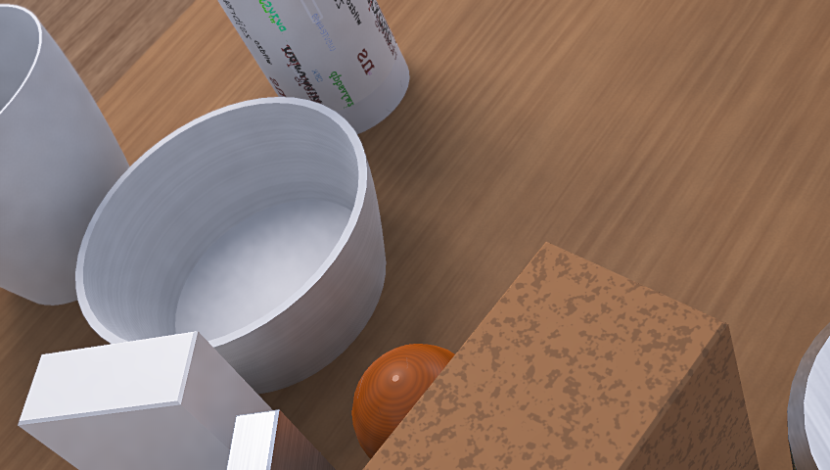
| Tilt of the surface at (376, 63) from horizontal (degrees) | 90 |
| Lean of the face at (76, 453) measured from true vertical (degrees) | 0 |
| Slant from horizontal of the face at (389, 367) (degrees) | 16 |
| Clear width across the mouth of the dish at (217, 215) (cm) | 10.4 |
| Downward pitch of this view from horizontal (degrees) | 47 |
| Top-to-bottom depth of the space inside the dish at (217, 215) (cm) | 4.4 |
